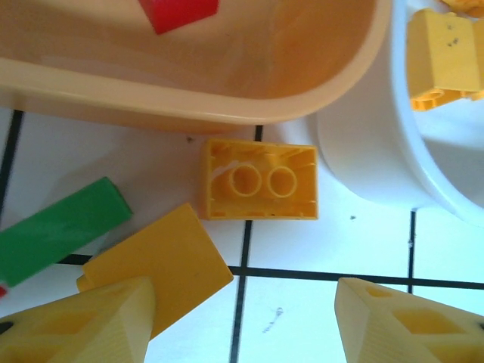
Is the white tray at 355,144 closest to the left or right edge of the photo? Right
If this photo were flipped left to right, which half would the part of the white tray at 355,144 appear in, right or left? Left
